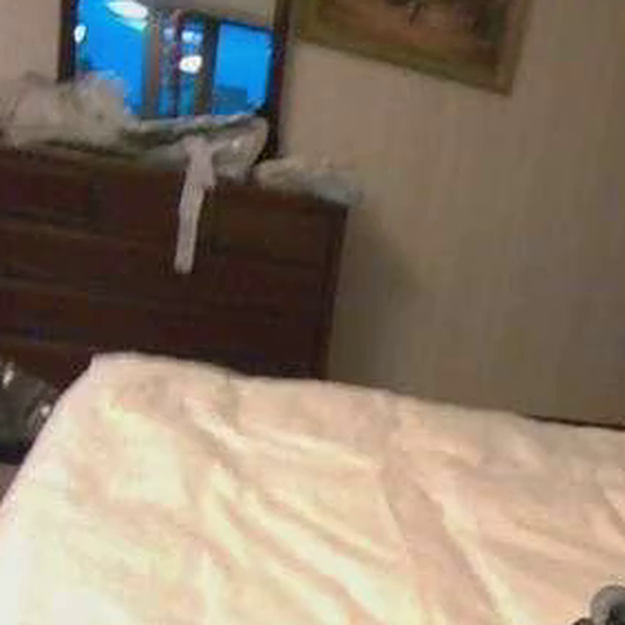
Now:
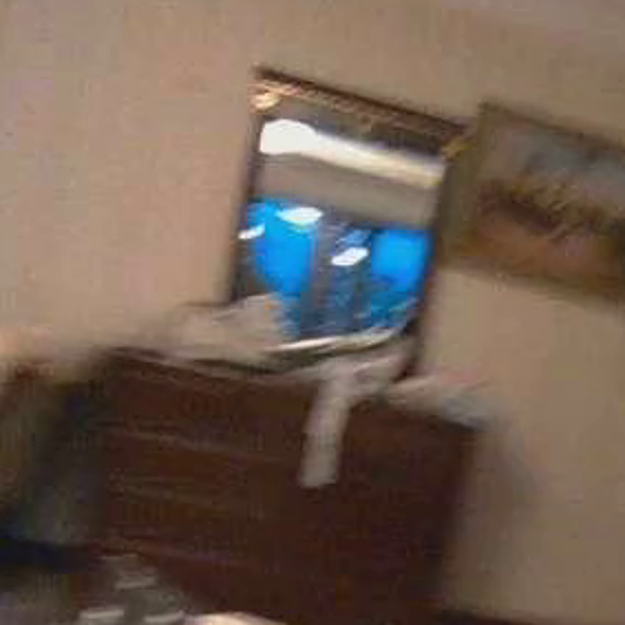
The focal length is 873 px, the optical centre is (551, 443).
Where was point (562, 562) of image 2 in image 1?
[440, 345]
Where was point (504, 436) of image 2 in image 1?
[376, 213]
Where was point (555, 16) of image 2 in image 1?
out of view
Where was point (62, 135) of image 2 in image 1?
out of view
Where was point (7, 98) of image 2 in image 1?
out of view
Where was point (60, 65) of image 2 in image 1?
out of view
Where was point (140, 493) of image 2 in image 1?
out of view
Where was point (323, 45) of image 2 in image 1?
out of view
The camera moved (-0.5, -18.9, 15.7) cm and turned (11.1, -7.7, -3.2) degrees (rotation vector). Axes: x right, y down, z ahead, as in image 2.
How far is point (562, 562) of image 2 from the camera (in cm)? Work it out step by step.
Same point in image 1: (440, 345)
Lens distortion: small
Corrected for the turn = (440, 345) rotated by (-11.1, 7.7, 3.2) degrees = (559, 512)
Disparity in y = 512 - 562 = -50 px
Pixels from centre = 512 - 443 = 69 px
Depth = (focal length × move down - pixels from centre × move ahead) / disparity = (873 × (-18.9) - 69 × 15.7) / (-50) = (-16499.7 - 1083.3) / (-50) = -17583 / (-50) = 351.7 cm
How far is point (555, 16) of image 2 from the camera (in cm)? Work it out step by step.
Same point in image 1: out of view, so can't triangulate
Depth ≈ 324.6 cm
